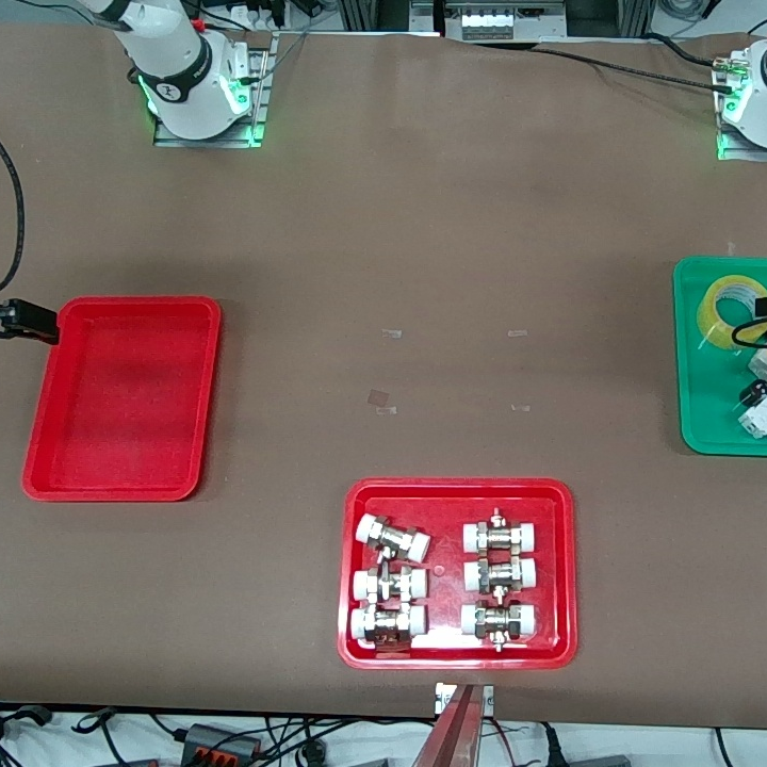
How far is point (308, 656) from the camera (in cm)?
98.6
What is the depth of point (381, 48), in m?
1.34
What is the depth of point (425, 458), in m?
1.08
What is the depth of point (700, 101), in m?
1.29
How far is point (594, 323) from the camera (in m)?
1.15
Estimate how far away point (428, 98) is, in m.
1.29
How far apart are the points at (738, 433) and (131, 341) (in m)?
0.99
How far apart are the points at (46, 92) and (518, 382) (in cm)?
105.1
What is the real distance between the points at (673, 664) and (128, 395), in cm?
92.6
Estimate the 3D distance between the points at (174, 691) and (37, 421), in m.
0.47
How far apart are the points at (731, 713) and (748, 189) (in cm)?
85.5
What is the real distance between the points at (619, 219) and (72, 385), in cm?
94.7
